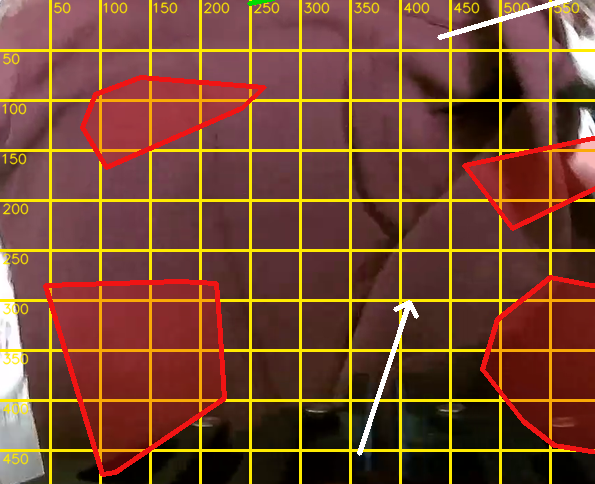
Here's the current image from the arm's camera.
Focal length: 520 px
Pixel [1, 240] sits 223 mm from the camera.
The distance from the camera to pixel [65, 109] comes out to 250 mm.
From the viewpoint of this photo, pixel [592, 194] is 277 mm away.
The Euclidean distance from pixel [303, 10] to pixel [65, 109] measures 163 mm.
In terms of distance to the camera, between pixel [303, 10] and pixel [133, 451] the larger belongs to pixel [303, 10].
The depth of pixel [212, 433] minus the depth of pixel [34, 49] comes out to -169 mm.
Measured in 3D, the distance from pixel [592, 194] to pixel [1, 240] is 330 mm.
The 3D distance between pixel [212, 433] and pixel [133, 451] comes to 16 mm.
